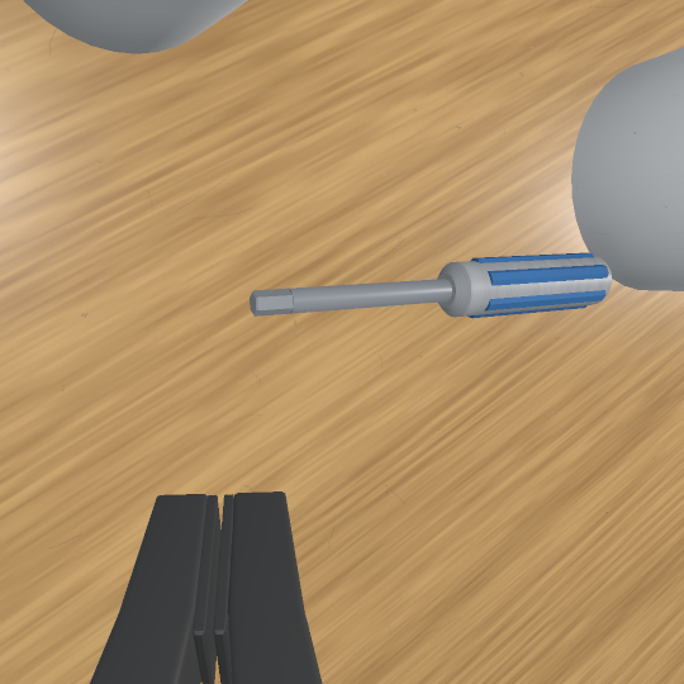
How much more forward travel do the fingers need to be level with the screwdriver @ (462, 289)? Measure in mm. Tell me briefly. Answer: The screwdriver @ (462, 289): 77 mm.
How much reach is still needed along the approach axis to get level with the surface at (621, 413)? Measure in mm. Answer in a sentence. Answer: It's 95 mm.
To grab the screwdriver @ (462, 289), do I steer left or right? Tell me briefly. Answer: From what I can see, right.
